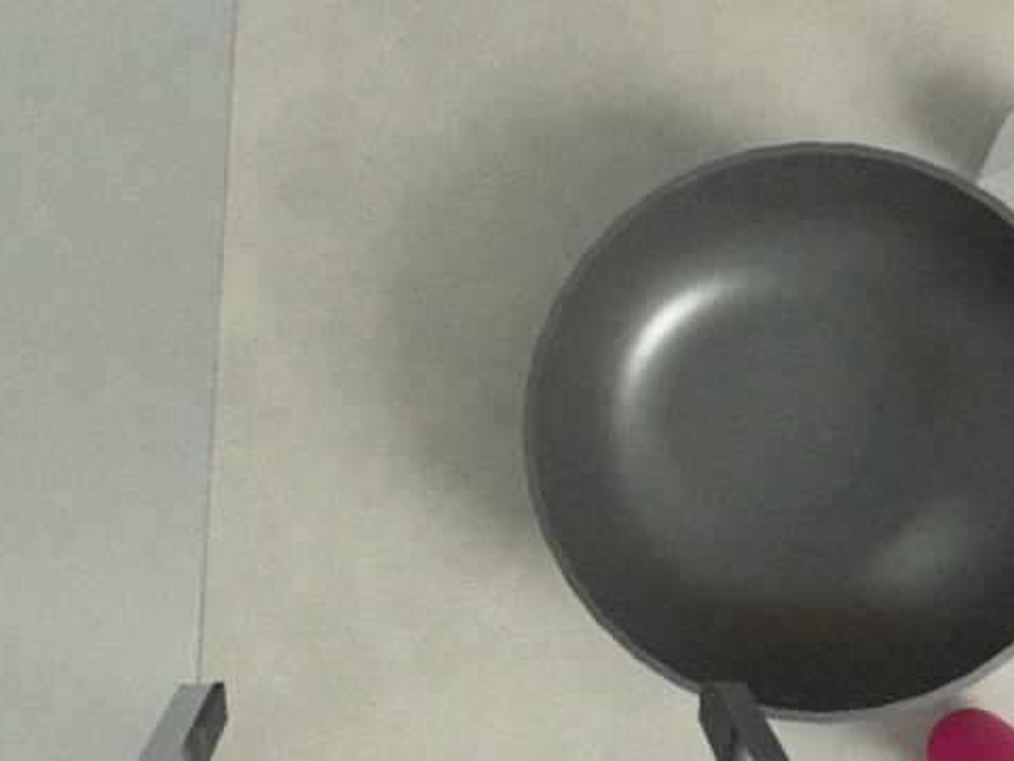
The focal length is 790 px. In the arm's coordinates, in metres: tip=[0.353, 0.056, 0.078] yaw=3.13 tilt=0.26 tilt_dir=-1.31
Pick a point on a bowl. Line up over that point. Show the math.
Bowl: pixel (822, 432)
Spot straight below the gripper: (483, 581)
Gap right in the image ≈ 0.107 m
Gap up in the image ≈ 0.050 m
Image right, in the arm's axes = (cos(yaw), sin(yaw)) = (cos(3.13), sin(3.13)) = (-1.000, 0.012)
Image up, in the arm's axes = (-sin(yaw), cos(yaw)) = (-0.012, -1.000)
Move = gap right · image right + gap up · image up = 0.107 · (-1.000, 0.012) + 0.050 · (-0.012, -1.000) = (-0.108, -0.049) m
Target = tip + move = (0.353, 0.056) + (-0.108, -0.049) = (0.245, 0.007) m
Distance to move = √((-0.108)² + (-0.049)²) = 0.119 m
Lined up before the move (within 0.02 m)? 0.119 ≥ 0.02, so no
